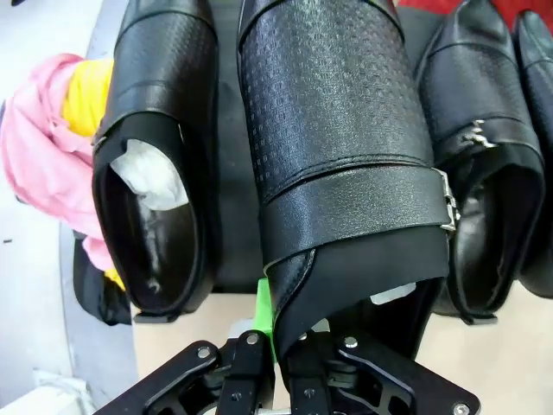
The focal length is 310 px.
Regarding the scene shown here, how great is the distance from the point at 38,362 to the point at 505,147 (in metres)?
1.962

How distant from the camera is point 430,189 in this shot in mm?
95

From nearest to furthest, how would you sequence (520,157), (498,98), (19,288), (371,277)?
(371,277) < (520,157) < (498,98) < (19,288)

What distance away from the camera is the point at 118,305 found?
2.440ft

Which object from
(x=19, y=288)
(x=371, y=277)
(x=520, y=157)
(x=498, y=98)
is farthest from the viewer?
(x=19, y=288)

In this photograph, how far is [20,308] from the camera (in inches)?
47.89

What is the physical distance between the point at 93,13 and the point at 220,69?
1.772 m

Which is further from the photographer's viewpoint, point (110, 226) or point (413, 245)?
point (110, 226)

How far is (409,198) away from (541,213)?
0.667 ft

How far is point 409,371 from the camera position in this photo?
0.081m

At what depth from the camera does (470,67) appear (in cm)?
18.6

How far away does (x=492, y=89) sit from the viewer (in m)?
0.175

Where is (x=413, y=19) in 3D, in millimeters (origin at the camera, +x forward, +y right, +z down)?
(218, 117, -167)

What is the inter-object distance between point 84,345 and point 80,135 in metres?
1.145

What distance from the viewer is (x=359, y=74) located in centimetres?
10.0

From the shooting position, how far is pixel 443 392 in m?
0.070

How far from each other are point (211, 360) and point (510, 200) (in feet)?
0.737

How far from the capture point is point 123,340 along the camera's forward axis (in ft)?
3.851

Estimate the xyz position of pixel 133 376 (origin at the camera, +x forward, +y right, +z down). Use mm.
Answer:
(1162, -644, 728)

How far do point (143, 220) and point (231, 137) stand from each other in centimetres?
9.2

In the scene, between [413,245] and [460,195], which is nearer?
[413,245]

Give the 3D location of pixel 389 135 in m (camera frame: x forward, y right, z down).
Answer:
(0.097, 0.036, -0.025)

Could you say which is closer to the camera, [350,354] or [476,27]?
[350,354]
